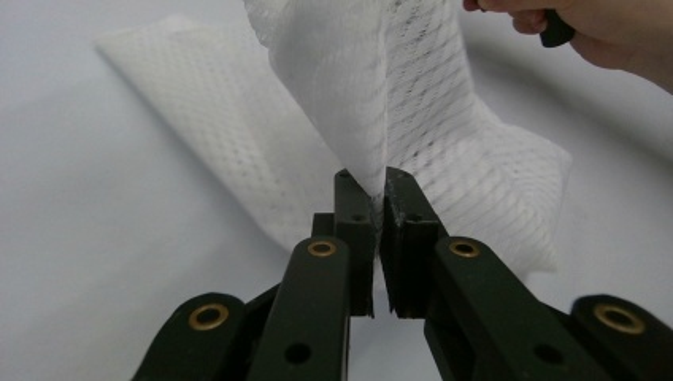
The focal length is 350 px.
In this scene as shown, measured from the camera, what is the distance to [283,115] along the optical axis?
21.4cm

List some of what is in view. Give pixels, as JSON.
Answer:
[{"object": "cloth", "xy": [397, 102]}]

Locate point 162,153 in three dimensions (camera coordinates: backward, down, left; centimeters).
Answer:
(-18.4, -2.0, 9.3)

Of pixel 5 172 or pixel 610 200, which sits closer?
pixel 5 172

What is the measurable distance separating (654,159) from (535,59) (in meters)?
0.131

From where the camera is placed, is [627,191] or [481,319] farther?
[627,191]

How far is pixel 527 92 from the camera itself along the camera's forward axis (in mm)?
295

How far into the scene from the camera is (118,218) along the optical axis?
0.161m

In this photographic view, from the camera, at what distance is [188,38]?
0.233 m

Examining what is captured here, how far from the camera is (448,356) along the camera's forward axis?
0.232ft

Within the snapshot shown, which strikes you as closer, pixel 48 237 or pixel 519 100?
pixel 48 237

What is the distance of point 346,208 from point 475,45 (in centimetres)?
29.4

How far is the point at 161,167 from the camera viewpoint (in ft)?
0.587

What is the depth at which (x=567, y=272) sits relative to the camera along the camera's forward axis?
204 mm

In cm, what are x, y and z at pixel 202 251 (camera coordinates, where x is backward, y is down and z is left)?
(-16.1, 2.9, 6.3)

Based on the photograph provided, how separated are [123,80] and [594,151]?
34.0cm

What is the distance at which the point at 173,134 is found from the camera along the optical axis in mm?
191

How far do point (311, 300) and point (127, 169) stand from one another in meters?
0.156
